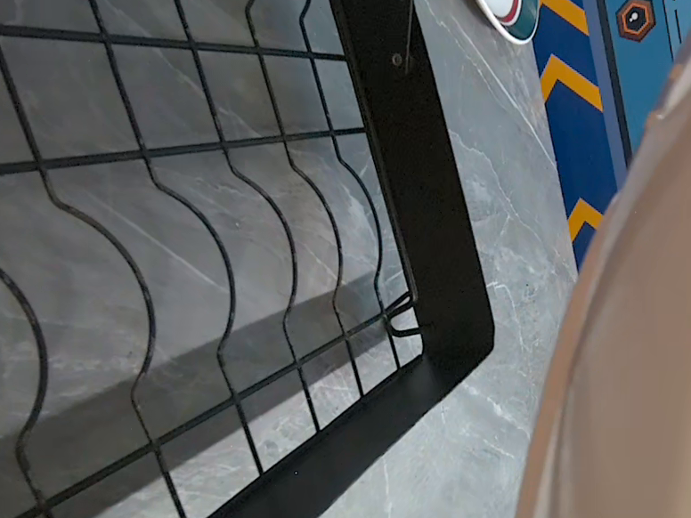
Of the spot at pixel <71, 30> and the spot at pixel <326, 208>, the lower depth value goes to the spot at pixel <71, 30>.
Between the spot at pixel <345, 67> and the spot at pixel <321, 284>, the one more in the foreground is the spot at pixel <321, 284>.
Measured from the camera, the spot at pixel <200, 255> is 10.8 inches away.
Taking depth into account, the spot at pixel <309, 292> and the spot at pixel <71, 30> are 5.3 inches apart.
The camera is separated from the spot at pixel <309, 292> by 12.7 inches.
